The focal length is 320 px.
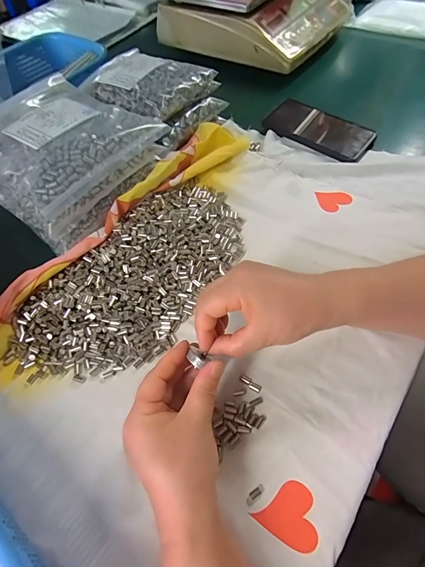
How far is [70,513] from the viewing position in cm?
25.7

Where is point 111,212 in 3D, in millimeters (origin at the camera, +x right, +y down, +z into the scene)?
(-126, -88, 395)

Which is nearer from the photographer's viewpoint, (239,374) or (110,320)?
(239,374)

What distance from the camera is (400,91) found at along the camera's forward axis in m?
0.551

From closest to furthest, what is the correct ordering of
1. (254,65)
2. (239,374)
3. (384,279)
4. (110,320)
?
1. (384,279)
2. (239,374)
3. (110,320)
4. (254,65)

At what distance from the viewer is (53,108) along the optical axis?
39.1 cm

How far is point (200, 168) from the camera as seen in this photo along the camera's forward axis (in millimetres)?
451

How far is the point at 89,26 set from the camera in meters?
0.837

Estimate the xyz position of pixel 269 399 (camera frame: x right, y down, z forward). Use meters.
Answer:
(0.052, 0.107, 0.294)

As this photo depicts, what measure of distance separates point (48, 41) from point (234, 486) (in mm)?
846

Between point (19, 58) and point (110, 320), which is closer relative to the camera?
point (110, 320)

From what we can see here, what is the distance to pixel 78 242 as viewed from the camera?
389 millimetres

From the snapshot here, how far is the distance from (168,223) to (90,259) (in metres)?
0.104

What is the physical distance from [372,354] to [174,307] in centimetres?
20.7

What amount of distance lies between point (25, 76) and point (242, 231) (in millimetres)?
712

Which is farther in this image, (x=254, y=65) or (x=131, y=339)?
(x=254, y=65)

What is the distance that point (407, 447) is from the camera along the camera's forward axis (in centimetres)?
39.8

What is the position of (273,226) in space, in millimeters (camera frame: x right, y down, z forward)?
(78, -73, 405)

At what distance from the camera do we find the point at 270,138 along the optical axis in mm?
500

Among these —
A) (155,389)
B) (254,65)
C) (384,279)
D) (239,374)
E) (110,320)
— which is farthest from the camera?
(254,65)

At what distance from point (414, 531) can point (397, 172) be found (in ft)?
1.461

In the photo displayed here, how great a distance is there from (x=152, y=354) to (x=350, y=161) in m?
0.375

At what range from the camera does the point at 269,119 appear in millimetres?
506
